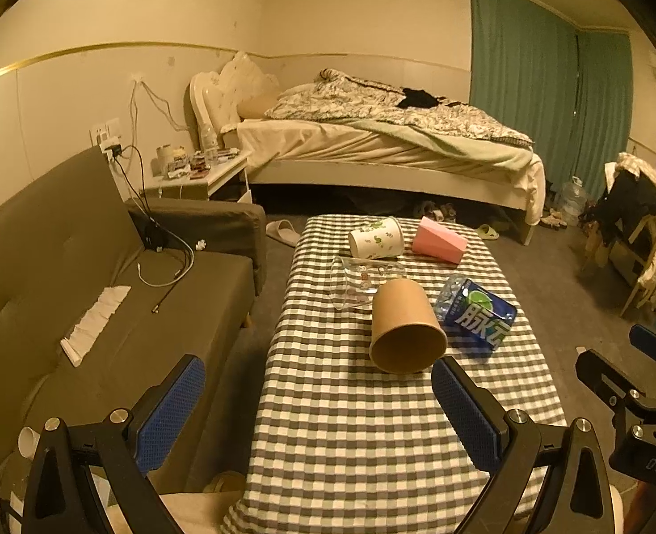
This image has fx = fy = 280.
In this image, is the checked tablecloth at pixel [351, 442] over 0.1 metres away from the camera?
Yes
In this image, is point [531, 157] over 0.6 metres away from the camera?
Yes
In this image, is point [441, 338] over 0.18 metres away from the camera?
Yes
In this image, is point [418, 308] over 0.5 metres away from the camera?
No
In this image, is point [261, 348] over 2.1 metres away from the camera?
No
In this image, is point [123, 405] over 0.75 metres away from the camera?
No
